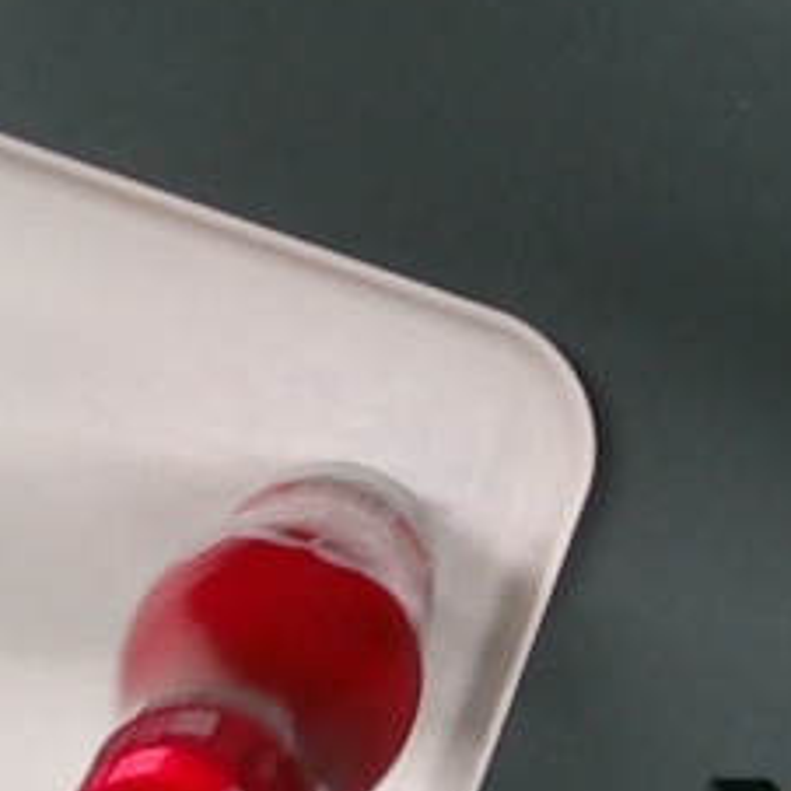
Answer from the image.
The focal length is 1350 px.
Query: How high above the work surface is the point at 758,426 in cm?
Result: Measured up from the work surface, the point at 758,426 is at 0.0 cm.
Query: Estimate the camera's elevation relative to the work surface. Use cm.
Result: The camera is 33.8 cm above the work surface.
